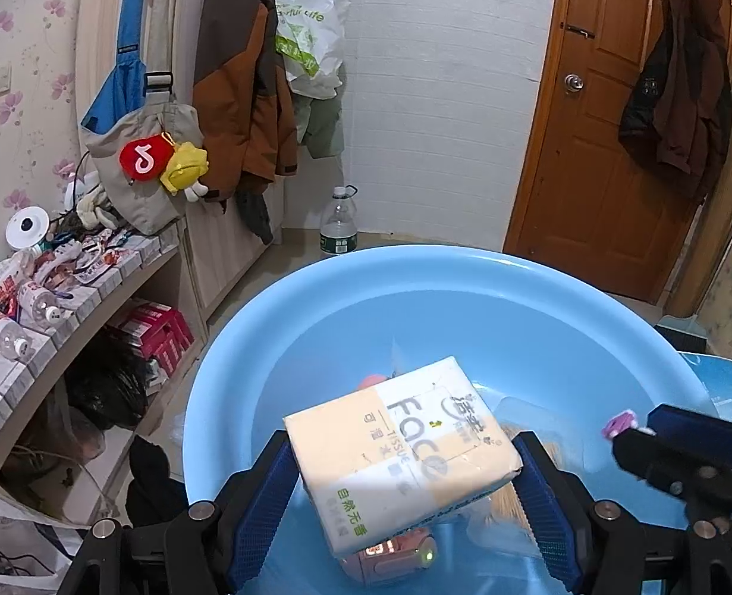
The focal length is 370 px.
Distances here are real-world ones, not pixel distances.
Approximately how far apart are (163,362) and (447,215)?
1238 mm

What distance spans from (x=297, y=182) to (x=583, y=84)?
128.3 centimetres

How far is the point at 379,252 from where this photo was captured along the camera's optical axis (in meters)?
0.24

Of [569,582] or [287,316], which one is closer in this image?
[569,582]

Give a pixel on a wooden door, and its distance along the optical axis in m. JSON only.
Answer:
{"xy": [613, 146], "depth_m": 1.172}

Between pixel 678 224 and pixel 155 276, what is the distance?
210.6 centimetres

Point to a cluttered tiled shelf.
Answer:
(18, 307)

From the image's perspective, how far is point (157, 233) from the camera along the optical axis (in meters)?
0.80

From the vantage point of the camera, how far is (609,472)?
168 mm

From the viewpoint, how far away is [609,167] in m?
1.23

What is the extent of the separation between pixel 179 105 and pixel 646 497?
1.00 meters

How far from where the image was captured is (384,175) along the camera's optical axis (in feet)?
4.90

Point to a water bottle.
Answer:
(338, 228)

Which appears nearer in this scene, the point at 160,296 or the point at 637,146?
the point at 160,296

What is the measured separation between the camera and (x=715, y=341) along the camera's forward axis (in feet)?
3.42

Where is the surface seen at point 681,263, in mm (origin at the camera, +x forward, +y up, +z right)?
(1292, 222, 1519)

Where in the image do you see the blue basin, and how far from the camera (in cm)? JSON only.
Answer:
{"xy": [347, 278], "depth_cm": 22.8}

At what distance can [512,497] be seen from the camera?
0.570 ft

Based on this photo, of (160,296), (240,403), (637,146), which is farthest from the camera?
(637,146)

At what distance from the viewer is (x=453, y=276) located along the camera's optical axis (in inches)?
9.76

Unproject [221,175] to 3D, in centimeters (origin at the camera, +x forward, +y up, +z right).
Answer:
(84.9, 31.5, -37.1)
